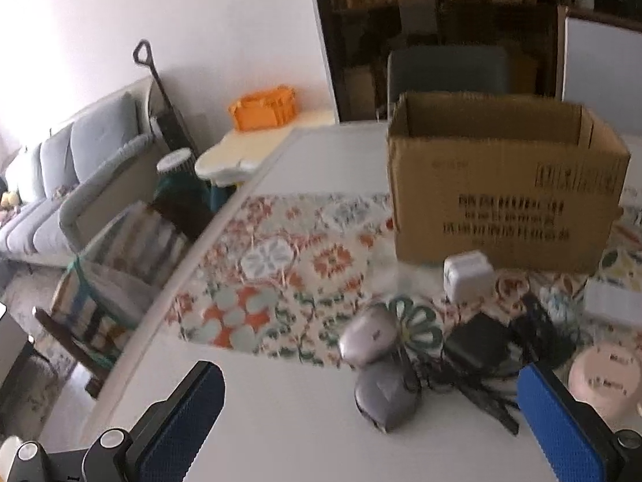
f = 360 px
(1) Compare the open cardboard box located at (508, 194) with the pink round gadget: which one is closer to the camera?
Solution: the pink round gadget
(2) Measure the width of the white cube charger from the image.
Solution: roughly 5.1 cm
(3) What's the distance to the white cube charger from the camera position?
Solution: roughly 32.1 cm
(4) How much distance separates the camera from the white flat box located at (615, 304)?
Solution: roughly 29.5 cm
(5) Can you estimate how far the white cube charger located at (467, 275) is from the white flat box located at (615, 304)?
Solution: roughly 16.1 cm
